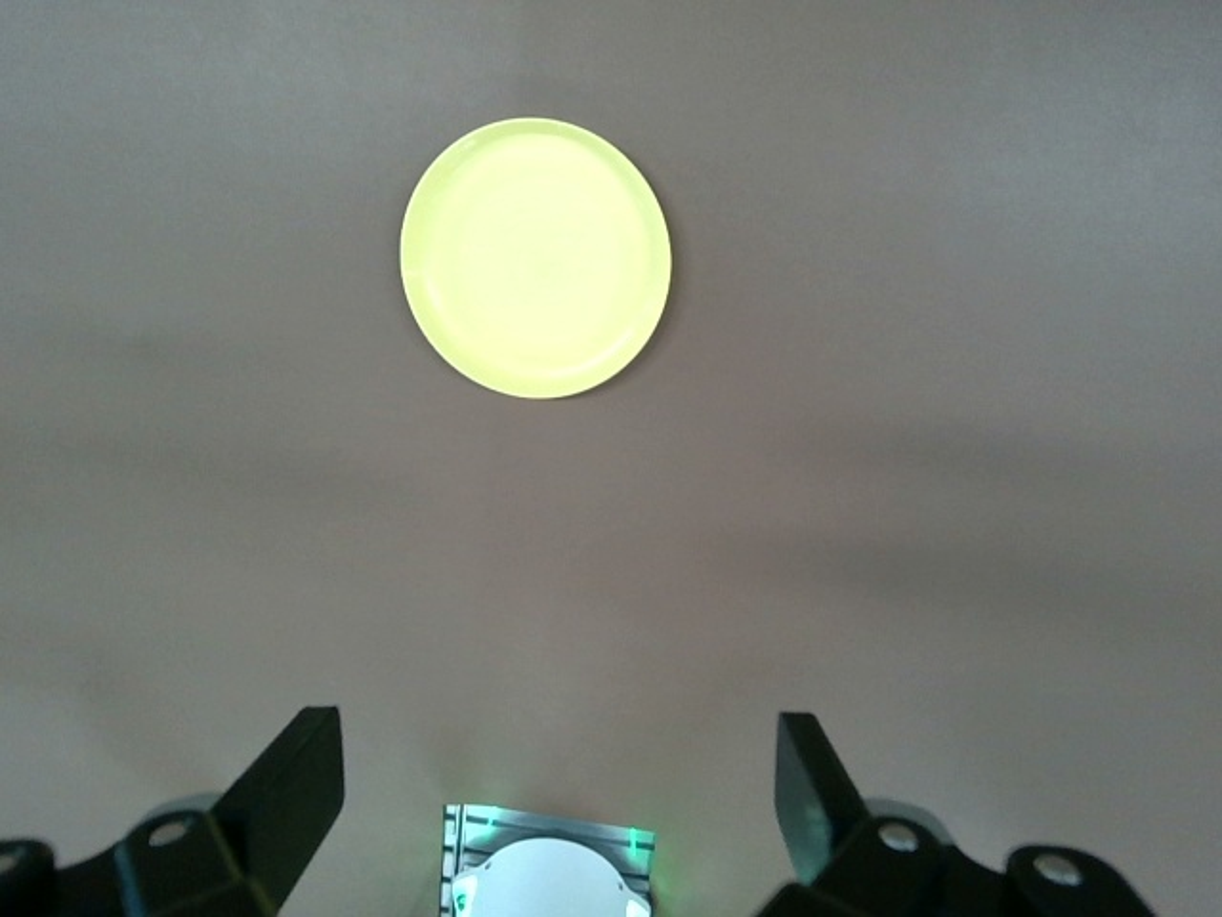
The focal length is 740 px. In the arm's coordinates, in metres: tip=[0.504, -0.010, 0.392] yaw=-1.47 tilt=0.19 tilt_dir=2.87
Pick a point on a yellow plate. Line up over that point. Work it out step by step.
Yellow plate: pixel (537, 243)
Where the gripper would land: (634, 385)
Gap right in the image: about -0.066 m
Gap up in the image: about 0.100 m
Image right, in the arm's axes = (cos(yaw), sin(yaw)) = (cos(-1.47), sin(-1.47)) = (0.101, -0.995)
Image up, in the arm's axes = (-sin(yaw), cos(yaw)) = (0.995, 0.101)
Move = gap right * image right + gap up * image up = -0.066 * (0.101, -0.995) + 0.100 * (0.995, 0.101) = (0.093, 0.076) m
New position = tip + move = (0.504, -0.010) + (0.093, 0.076) = (0.597, 0.066) m
Distance to move = sqrt(0.093^2 + 0.076^2) = 0.120 m
Already lined up (within 0.02 m)? 0.120 >= 0.02, so no
